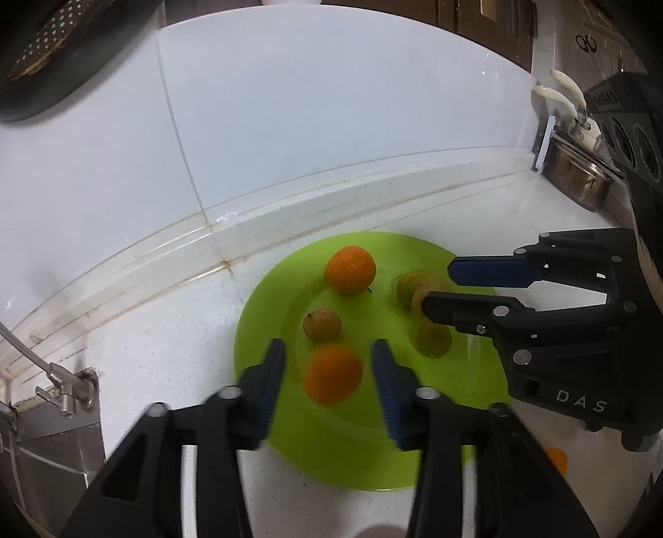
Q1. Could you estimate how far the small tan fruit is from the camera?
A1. 17.6 cm.

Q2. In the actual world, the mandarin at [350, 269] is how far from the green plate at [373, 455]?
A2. 13.4 cm.

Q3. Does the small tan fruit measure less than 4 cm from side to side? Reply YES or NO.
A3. YES.

